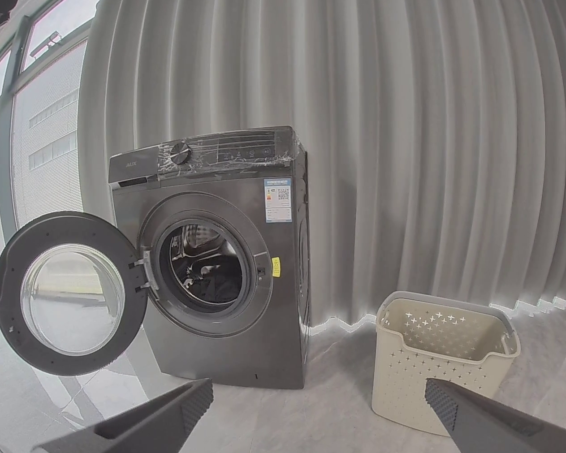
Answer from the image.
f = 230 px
- Check if the spot at pixel (x=312, y=248) is closer to camera than the machine at (x=211, y=260).
- No
- Tell me the distance from the camera to the basket at (x=440, y=360). Roughly is fine. Reply in plain English.
- It's roughly 0.41 metres from the lens.
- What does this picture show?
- It shows an open dark washing machine and a beige basket on a pale floor in front of grey curtains, seen from above a gripper's two fingers.
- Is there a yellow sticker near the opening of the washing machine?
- Yes, on its right side.
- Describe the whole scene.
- A dark front-loading washing machine stands with its round door open in front of long grey curtains. A beige plastic basket sits on the pale floor to its right, and there are windows at the left edge. Two dark gripper fingers reach in from the bottom of the view.
